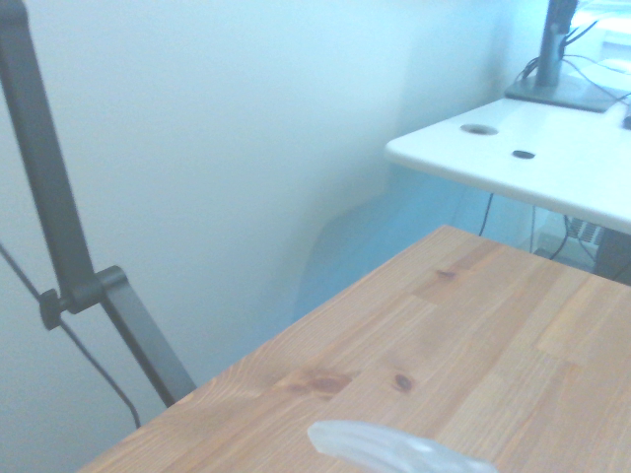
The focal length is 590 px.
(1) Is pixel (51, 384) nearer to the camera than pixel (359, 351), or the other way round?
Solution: pixel (359, 351)
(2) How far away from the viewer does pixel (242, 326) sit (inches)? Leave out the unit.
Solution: 37.4
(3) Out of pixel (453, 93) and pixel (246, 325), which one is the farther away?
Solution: pixel (453, 93)
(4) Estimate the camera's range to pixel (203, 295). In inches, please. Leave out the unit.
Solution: 33.5
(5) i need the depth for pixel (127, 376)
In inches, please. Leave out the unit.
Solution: 31.1
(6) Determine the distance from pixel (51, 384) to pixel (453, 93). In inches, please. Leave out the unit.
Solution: 35.1
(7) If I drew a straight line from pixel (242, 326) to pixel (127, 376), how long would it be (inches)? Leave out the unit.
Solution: 8.3
